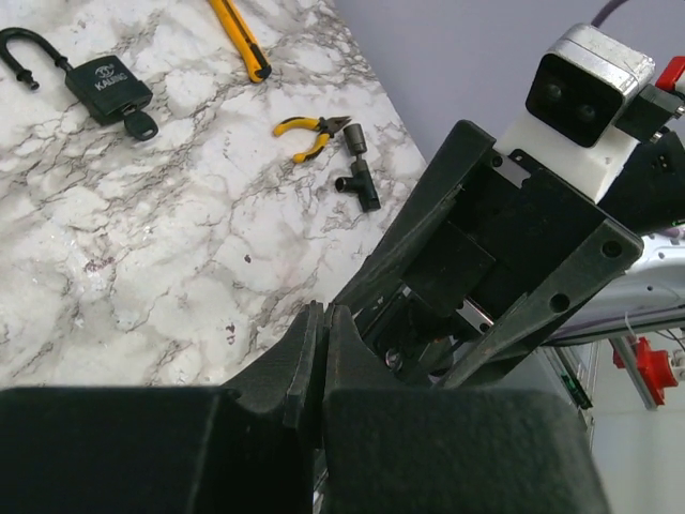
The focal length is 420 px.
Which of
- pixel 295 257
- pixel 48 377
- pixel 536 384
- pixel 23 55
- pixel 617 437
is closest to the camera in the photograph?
pixel 48 377

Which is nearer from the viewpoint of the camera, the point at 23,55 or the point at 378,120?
the point at 23,55

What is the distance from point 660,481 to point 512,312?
2138 millimetres

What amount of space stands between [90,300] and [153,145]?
16.8cm

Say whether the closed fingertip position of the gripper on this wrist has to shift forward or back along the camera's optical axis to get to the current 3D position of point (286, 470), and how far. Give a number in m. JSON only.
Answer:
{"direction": "back", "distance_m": 0.091}

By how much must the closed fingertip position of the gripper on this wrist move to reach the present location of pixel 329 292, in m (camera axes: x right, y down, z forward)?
(-0.014, 0.019, 0.373)

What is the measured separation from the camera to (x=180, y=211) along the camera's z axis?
1.366ft

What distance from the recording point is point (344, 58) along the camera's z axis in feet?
2.294

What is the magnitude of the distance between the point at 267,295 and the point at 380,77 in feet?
1.680

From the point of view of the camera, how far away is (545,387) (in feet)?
2.775

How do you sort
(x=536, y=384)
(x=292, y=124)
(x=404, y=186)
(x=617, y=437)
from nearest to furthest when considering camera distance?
(x=292, y=124), (x=404, y=186), (x=536, y=384), (x=617, y=437)

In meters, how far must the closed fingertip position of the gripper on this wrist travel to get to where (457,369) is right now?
0.072

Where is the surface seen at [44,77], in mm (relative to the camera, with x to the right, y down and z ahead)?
(-265, -162, 364)

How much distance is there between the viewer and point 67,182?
13.92 inches

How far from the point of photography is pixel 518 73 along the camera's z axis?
0.657 meters

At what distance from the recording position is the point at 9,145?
1.088 ft

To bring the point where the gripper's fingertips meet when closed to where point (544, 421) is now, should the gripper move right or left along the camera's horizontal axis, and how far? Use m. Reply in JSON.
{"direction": "right", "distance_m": 0.022}

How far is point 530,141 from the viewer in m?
0.220

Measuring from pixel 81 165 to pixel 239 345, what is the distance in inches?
8.52

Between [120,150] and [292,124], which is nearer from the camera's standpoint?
[120,150]

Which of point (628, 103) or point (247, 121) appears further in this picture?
point (247, 121)

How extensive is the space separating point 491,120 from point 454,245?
0.559 metres

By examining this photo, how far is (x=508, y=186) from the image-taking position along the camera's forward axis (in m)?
0.221

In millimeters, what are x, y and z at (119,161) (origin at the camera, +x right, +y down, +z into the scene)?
(-212, -94, 389)

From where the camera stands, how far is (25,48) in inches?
14.19

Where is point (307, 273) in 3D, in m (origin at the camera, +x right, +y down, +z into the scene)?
(-0.046, 0.014, 0.507)

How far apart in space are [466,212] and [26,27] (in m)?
0.414
